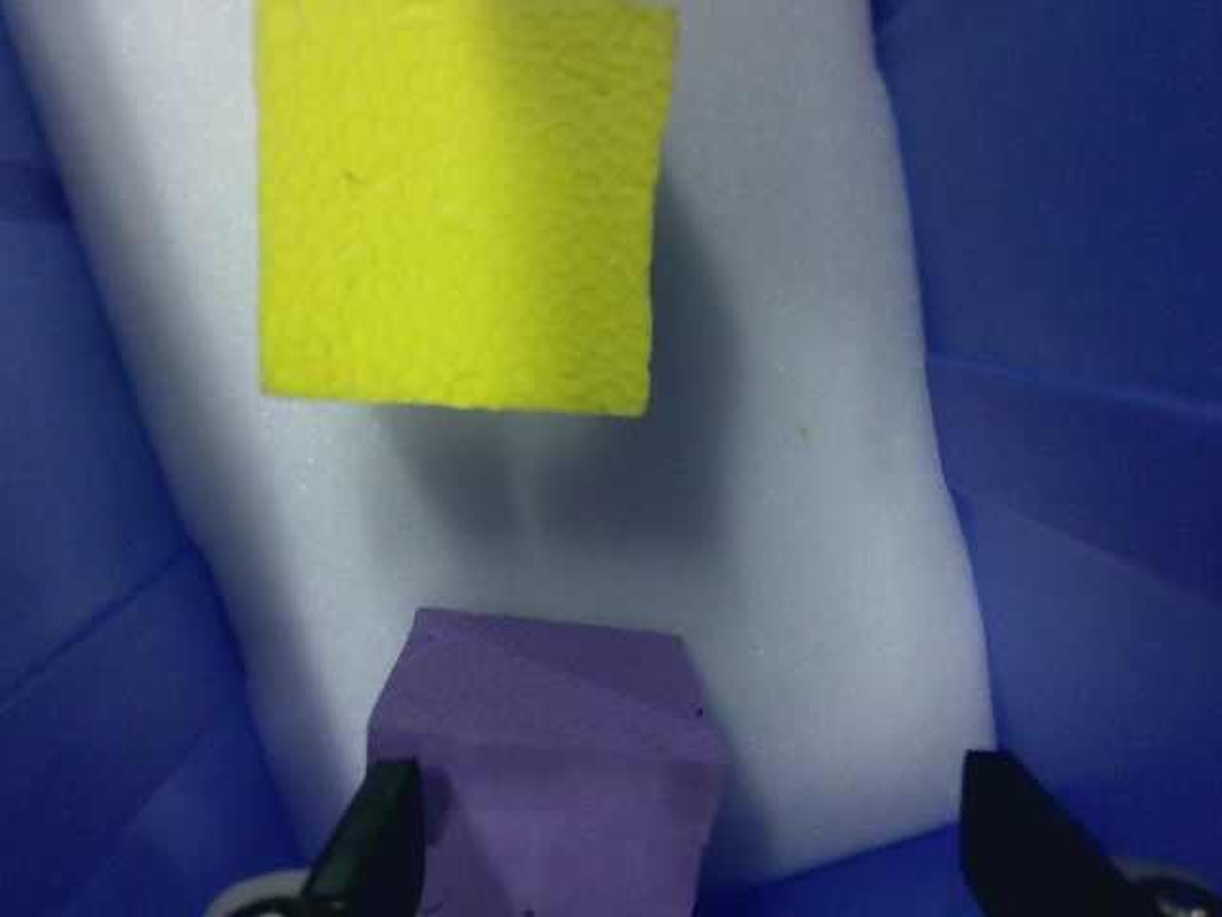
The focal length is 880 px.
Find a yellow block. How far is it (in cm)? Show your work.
Location: (463, 201)
Edges: (258, 208), (653, 208)
Apparent span = 653 - 258 = 395 px
Real span: about 5.7 cm
Distance from the camera = focal length * real span / apparent span = 880 * 5.7 / 395 = 12.7 cm
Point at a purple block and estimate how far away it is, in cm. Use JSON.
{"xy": [556, 767], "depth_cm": 15.4}
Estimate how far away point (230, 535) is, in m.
0.201
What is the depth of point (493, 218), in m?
0.129
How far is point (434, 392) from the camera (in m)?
0.131
